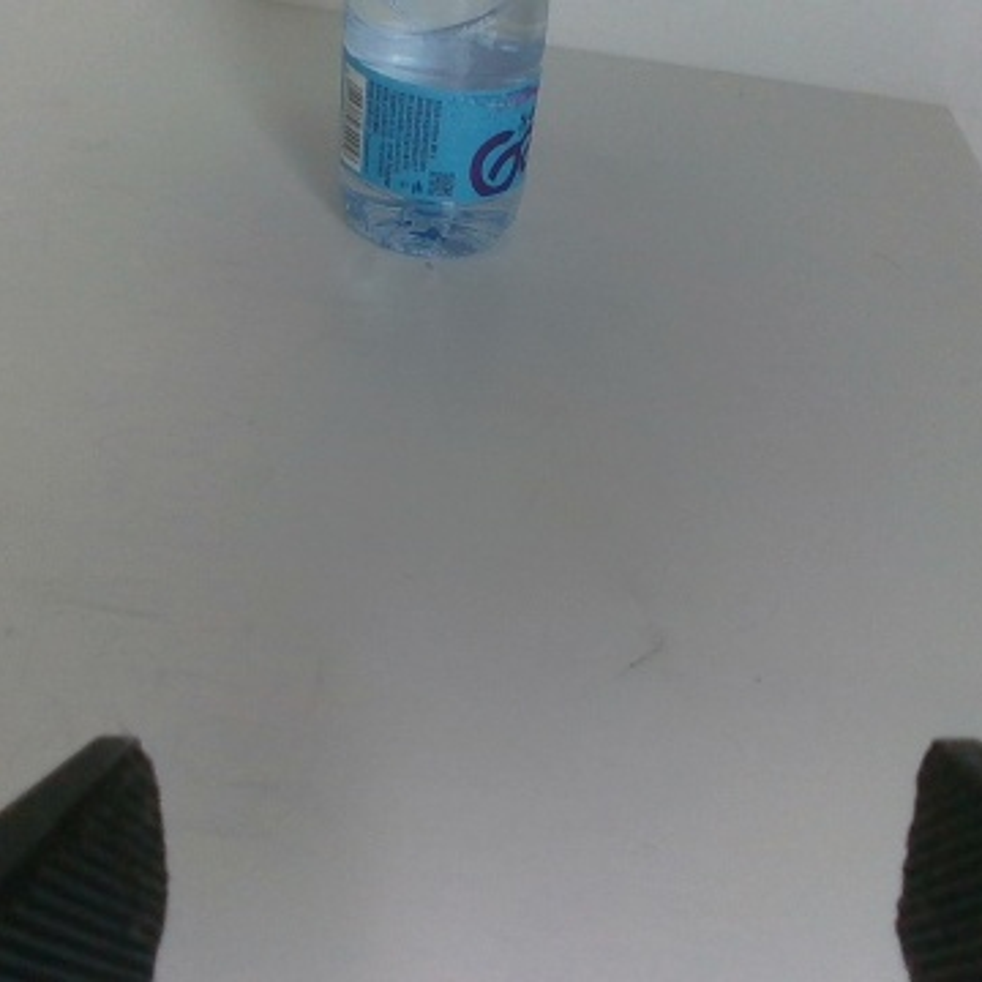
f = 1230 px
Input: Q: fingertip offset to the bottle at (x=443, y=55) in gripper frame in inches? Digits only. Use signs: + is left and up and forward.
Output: [0.7, 2.7, 11.8]
